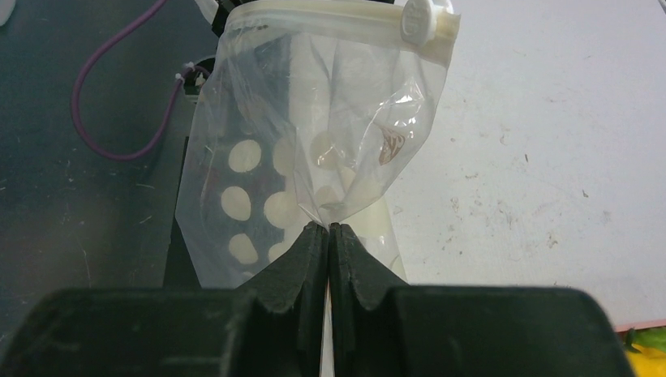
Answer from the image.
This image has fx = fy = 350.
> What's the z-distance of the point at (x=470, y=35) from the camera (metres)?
Around 0.602m.
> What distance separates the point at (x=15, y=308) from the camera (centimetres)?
Around 38.6cm.
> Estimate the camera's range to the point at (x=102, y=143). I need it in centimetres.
Around 47.4cm.
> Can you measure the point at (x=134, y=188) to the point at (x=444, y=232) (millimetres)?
Around 404mm.
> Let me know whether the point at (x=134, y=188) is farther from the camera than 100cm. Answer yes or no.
No.
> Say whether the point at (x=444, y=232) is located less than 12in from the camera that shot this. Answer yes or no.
No.
